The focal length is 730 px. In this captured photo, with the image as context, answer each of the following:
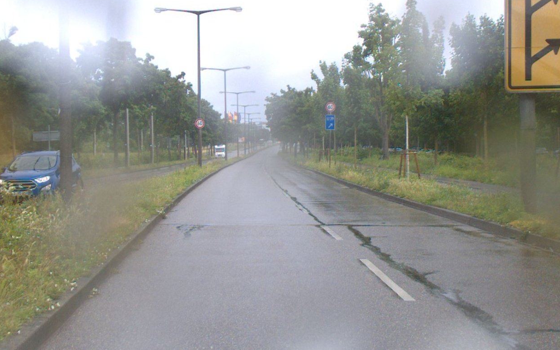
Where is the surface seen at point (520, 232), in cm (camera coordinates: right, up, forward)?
(425, -96, 1305)

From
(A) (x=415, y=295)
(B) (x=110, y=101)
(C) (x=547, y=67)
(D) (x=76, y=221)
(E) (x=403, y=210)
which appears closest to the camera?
(A) (x=415, y=295)

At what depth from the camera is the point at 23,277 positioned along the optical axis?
737cm

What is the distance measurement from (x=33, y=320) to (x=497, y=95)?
37.8ft

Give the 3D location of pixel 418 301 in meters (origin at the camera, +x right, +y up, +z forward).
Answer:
(1.42, -1.23, 7.59)

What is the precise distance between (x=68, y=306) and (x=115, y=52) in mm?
56051

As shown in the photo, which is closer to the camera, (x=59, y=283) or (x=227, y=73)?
(x=59, y=283)

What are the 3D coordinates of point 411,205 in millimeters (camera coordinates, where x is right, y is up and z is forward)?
(3784, -834, 21267)

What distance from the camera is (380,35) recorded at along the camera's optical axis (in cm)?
6433

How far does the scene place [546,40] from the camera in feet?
48.1

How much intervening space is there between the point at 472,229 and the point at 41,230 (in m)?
8.82

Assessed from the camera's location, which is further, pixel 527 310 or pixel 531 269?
pixel 531 269

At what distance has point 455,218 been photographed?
16922 millimetres

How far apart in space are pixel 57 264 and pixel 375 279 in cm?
365

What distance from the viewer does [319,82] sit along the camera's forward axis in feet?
166

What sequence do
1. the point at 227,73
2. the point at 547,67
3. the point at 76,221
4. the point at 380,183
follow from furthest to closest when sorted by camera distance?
the point at 227,73, the point at 380,183, the point at 547,67, the point at 76,221

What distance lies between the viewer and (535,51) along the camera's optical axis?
14722 mm

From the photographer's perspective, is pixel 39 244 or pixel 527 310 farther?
pixel 39 244

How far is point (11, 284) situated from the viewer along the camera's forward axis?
642 centimetres

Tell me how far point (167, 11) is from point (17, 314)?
139ft

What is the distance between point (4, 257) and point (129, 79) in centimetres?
5101

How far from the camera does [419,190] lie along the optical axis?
22691 millimetres

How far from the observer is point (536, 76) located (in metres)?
14.7
